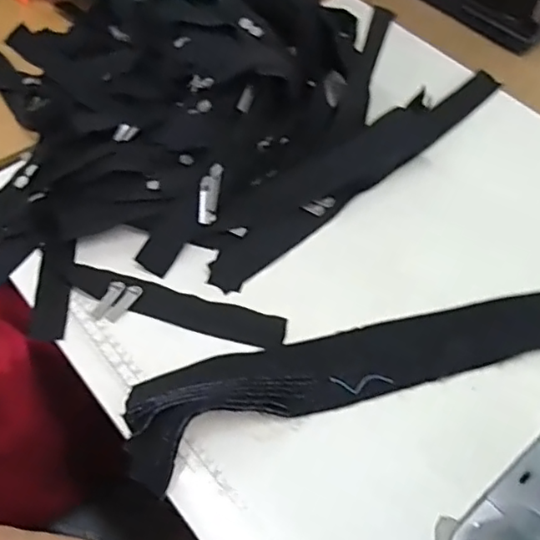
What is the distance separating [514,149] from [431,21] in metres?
0.300

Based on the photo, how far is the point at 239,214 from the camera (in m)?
0.525

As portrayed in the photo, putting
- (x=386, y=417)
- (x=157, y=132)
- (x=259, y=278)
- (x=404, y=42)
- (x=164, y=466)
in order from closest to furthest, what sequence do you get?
(x=164, y=466)
(x=386, y=417)
(x=259, y=278)
(x=157, y=132)
(x=404, y=42)

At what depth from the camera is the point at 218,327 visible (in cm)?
48.2

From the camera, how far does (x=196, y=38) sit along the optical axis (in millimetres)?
608

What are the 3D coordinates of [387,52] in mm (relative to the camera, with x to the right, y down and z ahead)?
(121, -227, 618)

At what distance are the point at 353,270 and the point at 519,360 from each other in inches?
6.03

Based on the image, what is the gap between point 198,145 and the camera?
21.43 inches

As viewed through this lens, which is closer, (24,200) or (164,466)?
(164,466)

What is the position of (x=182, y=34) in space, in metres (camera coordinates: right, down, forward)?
(-0.094, -0.250, 0.613)

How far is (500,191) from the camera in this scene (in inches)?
23.43

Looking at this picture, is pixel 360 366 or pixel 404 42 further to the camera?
pixel 404 42

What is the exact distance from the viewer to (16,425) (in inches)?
26.68

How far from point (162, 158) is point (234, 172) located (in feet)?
0.236

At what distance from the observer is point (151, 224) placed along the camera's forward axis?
510 mm

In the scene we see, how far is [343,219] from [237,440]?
231 mm

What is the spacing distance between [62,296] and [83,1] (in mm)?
447

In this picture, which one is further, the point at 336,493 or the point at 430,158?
the point at 430,158

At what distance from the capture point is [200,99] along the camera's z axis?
559mm

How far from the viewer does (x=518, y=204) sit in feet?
1.944

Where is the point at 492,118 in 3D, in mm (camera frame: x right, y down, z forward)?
(233, -160, 633)

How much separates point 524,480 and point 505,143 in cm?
34.9

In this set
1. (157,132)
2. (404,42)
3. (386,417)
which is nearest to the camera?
(386,417)
